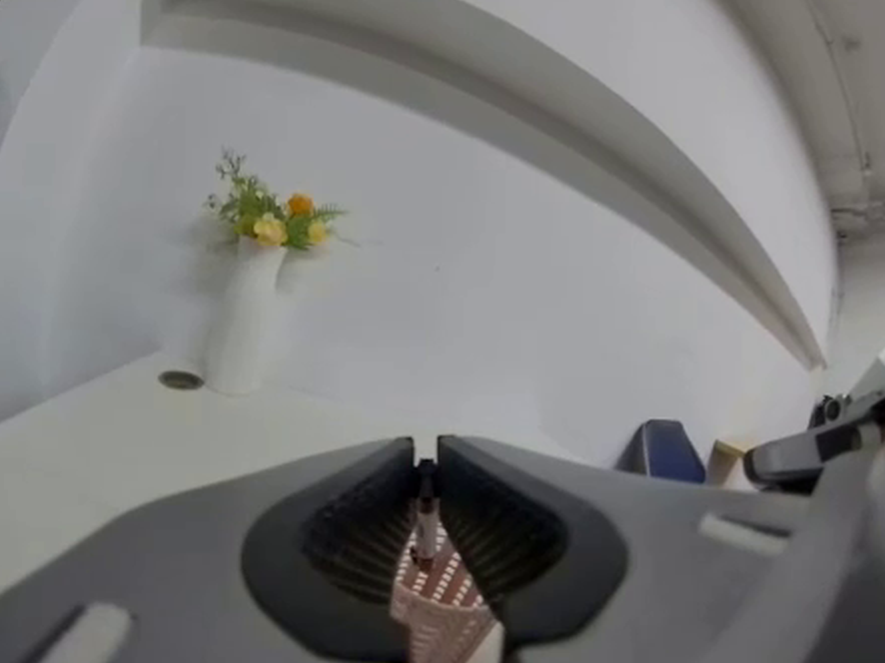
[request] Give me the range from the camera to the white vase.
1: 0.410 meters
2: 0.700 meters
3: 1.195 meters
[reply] 1
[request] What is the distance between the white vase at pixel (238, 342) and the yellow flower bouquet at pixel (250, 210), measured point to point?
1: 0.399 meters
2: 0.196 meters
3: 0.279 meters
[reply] 2
